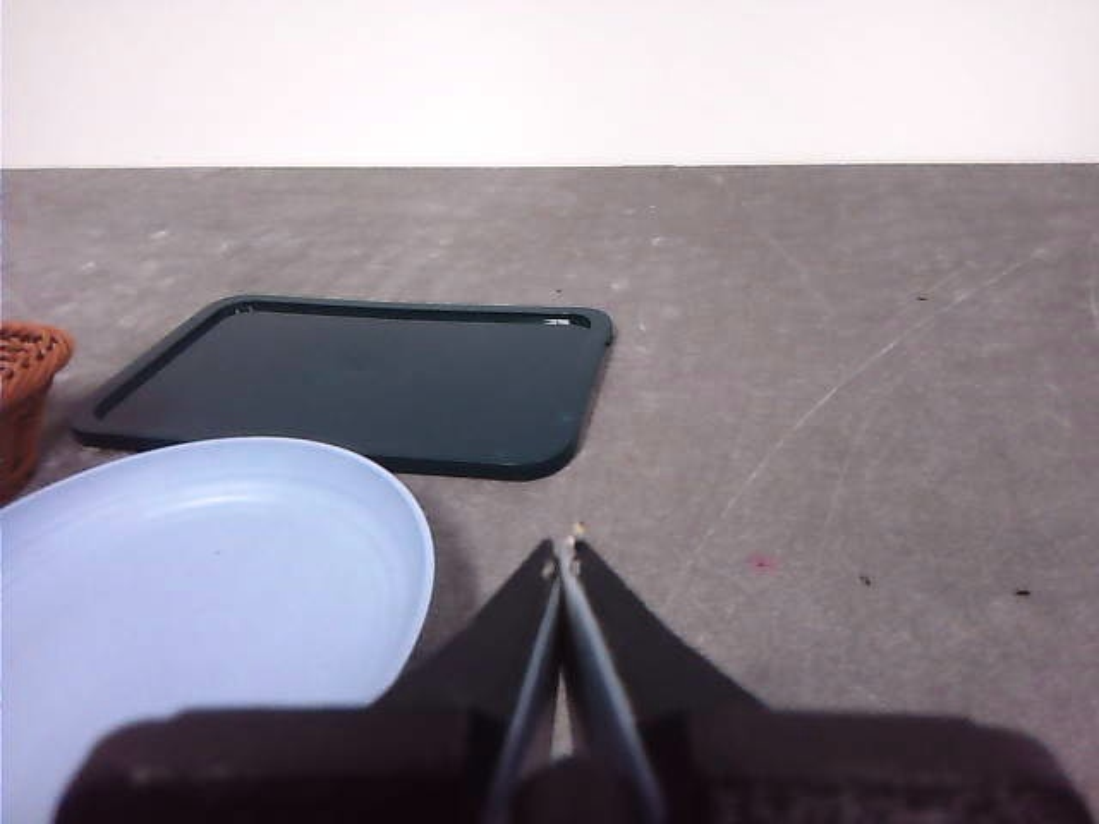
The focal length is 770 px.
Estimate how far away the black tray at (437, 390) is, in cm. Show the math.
True size: about 26.7 cm
Opposite edges: (116, 376), (591, 395)
Apparent size = sqrt((591 - 116)^2 + (395 - 376)^2) = 475 px
Distance from the camera = focal length * true size / apparent size = 770 * 26.7 / 475 = 43.3 cm
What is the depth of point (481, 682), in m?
0.084
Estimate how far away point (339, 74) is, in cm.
77.0
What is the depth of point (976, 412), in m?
0.372
